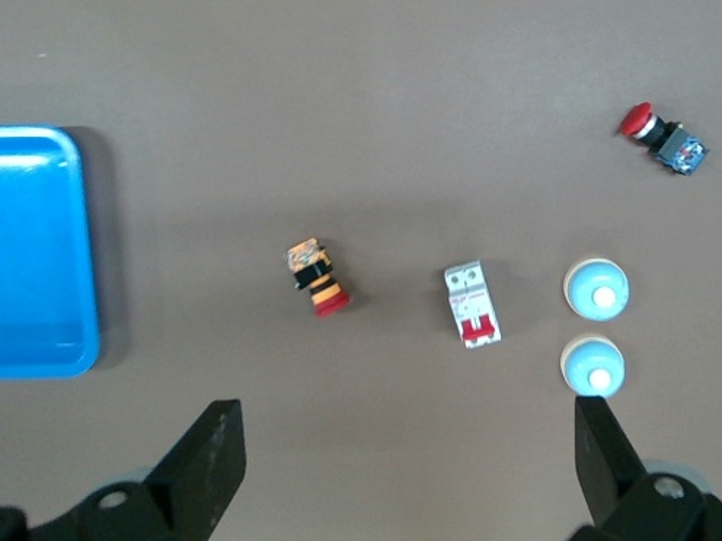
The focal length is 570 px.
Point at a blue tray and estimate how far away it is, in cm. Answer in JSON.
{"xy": [28, 252], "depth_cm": 59.9}
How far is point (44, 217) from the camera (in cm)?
59.3
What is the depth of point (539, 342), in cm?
59.5
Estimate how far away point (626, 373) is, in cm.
59.5
